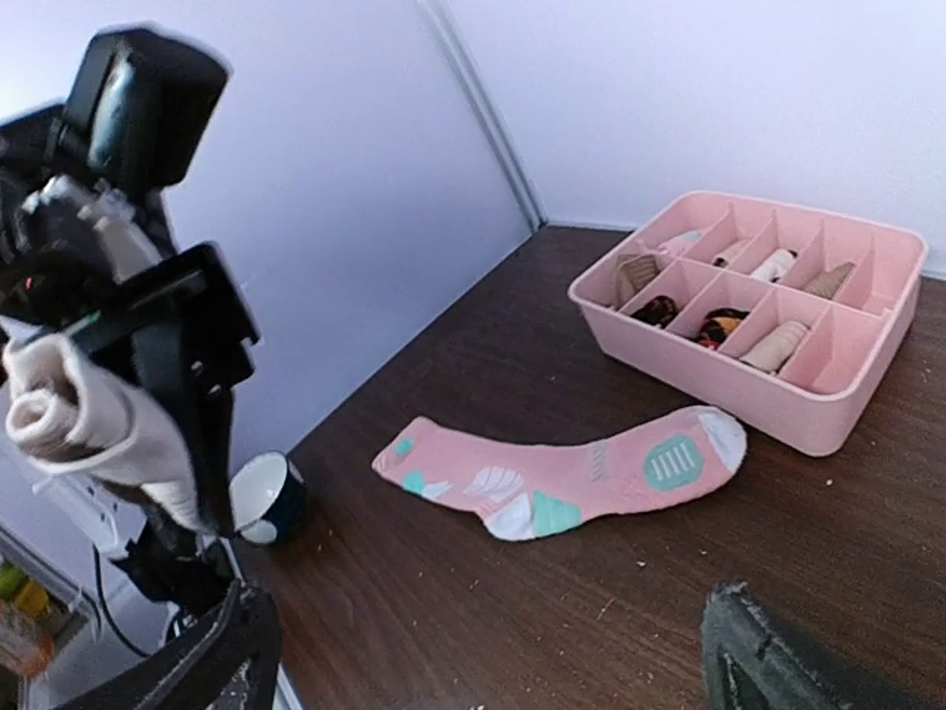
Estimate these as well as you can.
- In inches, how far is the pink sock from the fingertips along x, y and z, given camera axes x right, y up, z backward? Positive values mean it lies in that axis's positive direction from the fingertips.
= (1.6, -2.7, -13.2)
